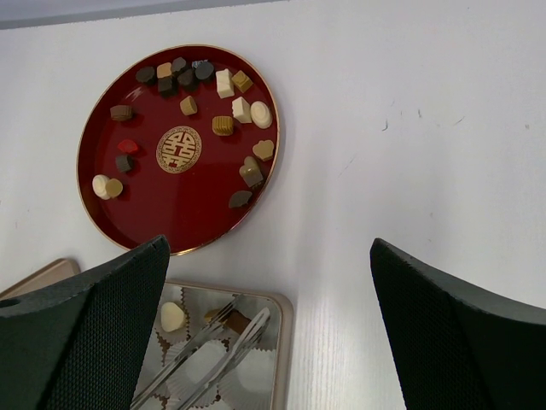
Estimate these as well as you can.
depth reading for the point at column 54, row 19: 24.1 in
additional distance the point at column 55, row 74 beyond the point at column 392, row 157: 6.8 in
the point at column 239, row 194 range from camera: 16.5 in
the point at column 251, row 95 z-depth: 18.0 in
the point at column 200, row 275 distance from lens: 16.7 in
straight-line distance the point at column 386, row 126 to the point at column 55, row 74: 21.9 in
